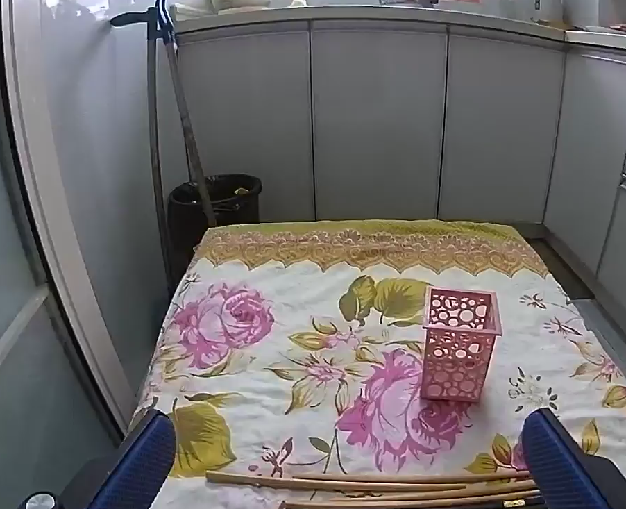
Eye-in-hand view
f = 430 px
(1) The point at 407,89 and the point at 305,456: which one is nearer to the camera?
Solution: Should be the point at 305,456.
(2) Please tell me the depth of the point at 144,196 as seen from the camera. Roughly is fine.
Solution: I'd say 988 millimeters.
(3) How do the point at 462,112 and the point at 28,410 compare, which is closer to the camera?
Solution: The closer one is the point at 28,410.
